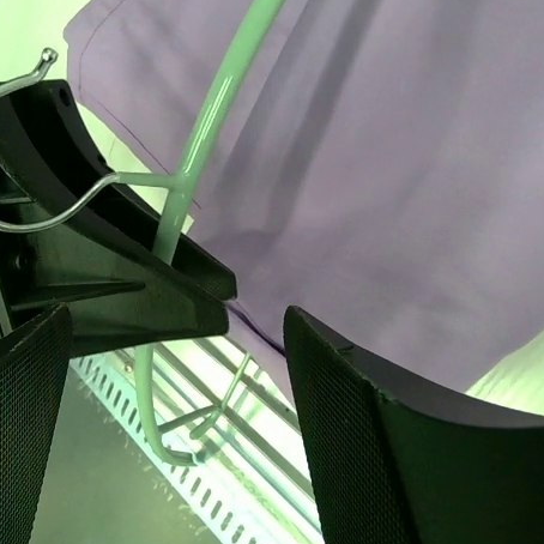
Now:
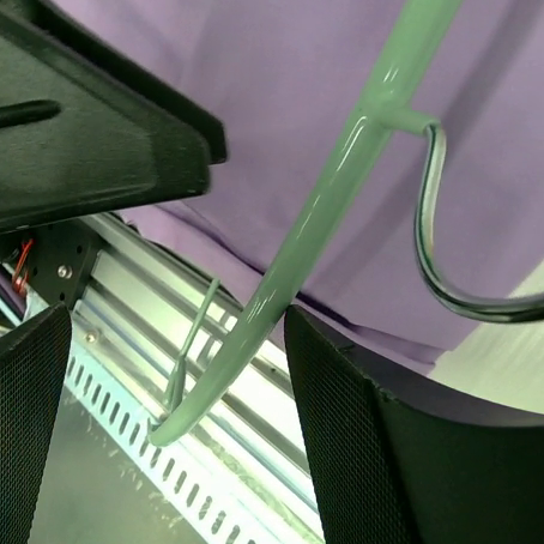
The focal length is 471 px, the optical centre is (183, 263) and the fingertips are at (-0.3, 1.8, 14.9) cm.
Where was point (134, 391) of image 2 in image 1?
[167, 418]
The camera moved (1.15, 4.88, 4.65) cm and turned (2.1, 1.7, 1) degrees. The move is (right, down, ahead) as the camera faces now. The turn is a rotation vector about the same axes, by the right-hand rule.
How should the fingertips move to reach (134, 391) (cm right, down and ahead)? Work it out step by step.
Same point in image 1: (167, 418)
Lens distortion: small
Corrected for the turn = (167, 418) rotated by (-2.1, -1.7, -1) degrees = (156, 438)
Shift in y = 438 - 391 = 47 px
Pixels from centre = 438 - 263 = 175 px
Depth = (focal length * move down - pixels from centre * move ahead) / shift = (471 * 4.88 - 175 * 4.65) / 47 = (2298.48 - 813.75) / 47 = 1484.73 / 47 = 31.6 cm
Right of the camera = (x - centre x) * depth / focal length = (134 - 183) * 31.6 / 471 = -3.3 cm
Down from the camera = (y - centre y) * depth / focal length = (391 - 263) * 31.6 / 471 = 8.6 cm
Offset = (right, down, depth) - fingertips = (-3.3, 8.6, 31.6) - (-0.3, 1.8, 14.9) = (-3.0, 6.8, 16.7) cm
Between the fingers? no
